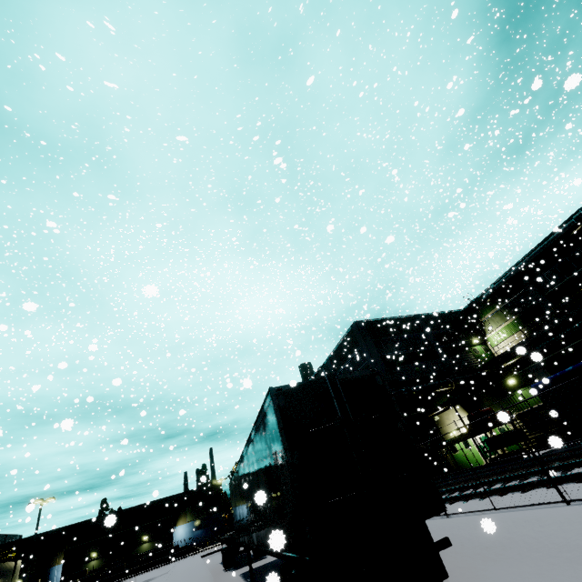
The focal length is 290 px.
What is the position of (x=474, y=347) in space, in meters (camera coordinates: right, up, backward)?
(20.80, -6.45, -33.03)

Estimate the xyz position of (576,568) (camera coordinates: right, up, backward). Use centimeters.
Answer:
(448, -437, -457)

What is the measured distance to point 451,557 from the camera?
693 centimetres

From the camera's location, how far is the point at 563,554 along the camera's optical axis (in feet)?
16.7

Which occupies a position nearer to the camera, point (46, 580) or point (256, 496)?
point (256, 496)

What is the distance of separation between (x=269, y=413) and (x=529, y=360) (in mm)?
32144

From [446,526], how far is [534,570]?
4.07 m

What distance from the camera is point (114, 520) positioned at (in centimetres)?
448

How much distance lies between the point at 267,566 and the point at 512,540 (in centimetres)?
1343

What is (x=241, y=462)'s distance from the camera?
11117mm

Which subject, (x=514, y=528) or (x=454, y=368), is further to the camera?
(x=454, y=368)

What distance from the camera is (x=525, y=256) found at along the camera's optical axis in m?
30.0

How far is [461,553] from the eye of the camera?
6914 millimetres

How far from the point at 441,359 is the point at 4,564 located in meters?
47.2

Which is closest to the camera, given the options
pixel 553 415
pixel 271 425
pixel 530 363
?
pixel 271 425

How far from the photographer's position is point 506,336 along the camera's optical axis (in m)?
32.2

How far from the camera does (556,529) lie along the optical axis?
18.6 ft

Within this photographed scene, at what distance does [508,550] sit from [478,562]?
66 centimetres

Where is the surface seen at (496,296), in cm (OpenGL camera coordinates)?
(2257, -65, -3189)

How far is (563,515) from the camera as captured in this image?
5965mm

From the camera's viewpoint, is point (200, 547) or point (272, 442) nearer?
point (272, 442)

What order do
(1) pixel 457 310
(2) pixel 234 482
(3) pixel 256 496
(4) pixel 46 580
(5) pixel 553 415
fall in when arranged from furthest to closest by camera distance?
1. (4) pixel 46 580
2. (1) pixel 457 310
3. (2) pixel 234 482
4. (5) pixel 553 415
5. (3) pixel 256 496

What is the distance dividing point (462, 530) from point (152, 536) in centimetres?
6707
